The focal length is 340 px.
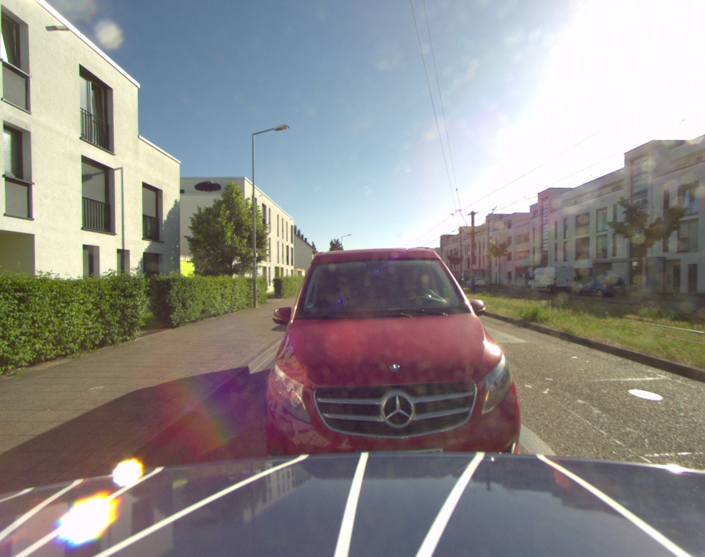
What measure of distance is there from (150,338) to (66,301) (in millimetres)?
3011

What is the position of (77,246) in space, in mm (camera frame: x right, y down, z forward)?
(-8537, -996, 11037)

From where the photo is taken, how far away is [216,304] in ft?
41.1

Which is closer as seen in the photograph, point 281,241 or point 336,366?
point 336,366

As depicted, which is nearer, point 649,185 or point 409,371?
point 409,371

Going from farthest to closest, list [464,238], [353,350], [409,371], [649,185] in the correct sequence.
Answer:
[464,238] > [649,185] > [353,350] > [409,371]

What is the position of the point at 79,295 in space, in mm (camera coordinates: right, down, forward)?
(-4992, 316, 6487)

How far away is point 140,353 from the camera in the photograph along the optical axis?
7.33 metres

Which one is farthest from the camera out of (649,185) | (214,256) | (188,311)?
(649,185)

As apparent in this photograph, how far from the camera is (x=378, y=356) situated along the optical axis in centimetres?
246

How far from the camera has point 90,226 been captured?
1172 centimetres

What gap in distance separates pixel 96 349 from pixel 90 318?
72cm

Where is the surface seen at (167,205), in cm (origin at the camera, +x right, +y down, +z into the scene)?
(-836, -332, 1587)

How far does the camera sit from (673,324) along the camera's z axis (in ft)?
34.0

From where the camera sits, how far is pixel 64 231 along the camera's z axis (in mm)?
10560

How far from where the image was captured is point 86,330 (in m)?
6.73

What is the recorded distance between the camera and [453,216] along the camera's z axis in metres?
30.2

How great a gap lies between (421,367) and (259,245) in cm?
1694

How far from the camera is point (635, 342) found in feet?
25.0

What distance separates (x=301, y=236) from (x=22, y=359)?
6738cm

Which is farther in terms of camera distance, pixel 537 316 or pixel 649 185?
pixel 649 185

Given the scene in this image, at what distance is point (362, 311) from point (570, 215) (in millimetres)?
44004

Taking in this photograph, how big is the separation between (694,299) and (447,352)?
2711 cm
